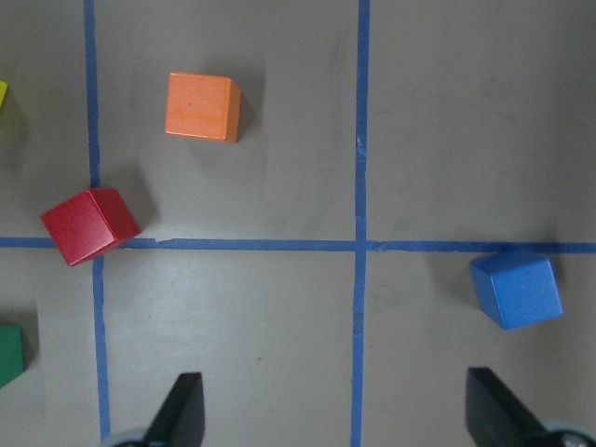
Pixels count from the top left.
Measuring horizontal pixel position from the image's left edge, is the red block at x=89, y=223 farther from that edge than the blue block at x=514, y=281? no
A vertical line sweeps across the photo from left to right. Which does it reach last, the red block at x=89, y=223 or the blue block at x=514, y=281? the blue block
